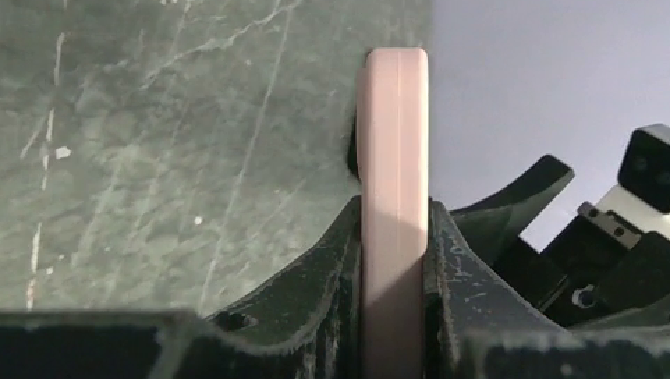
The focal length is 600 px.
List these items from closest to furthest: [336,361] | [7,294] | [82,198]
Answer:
[336,361], [7,294], [82,198]

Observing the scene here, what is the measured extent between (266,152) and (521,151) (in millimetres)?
486

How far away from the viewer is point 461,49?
0.909 metres

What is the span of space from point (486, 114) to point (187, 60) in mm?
571

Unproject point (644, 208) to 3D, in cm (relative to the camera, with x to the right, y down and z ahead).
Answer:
(18.3, 1.2, 33.5)

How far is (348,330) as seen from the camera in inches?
3.64

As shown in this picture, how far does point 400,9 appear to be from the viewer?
77.0 cm

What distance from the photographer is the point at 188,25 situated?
0.417 meters

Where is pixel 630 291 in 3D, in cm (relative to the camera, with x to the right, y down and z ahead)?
(15.5, 5.4, 30.1)

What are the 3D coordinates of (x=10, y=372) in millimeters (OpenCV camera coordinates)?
(-17, 10, 37)

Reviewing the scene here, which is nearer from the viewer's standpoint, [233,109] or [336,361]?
[336,361]

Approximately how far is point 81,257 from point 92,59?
108 millimetres

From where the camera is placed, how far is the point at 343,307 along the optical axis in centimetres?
8.9

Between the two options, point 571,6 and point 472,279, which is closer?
point 472,279

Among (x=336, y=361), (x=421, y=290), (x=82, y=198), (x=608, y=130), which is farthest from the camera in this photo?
(x=608, y=130)

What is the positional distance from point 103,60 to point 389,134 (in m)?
0.292

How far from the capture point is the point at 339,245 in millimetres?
111

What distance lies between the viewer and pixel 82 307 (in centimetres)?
35.0

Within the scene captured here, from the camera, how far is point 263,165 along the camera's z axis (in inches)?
19.58

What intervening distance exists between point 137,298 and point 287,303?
0.319 meters

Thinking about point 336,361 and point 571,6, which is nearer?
point 336,361

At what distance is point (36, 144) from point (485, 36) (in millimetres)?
717

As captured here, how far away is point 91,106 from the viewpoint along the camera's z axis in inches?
13.81
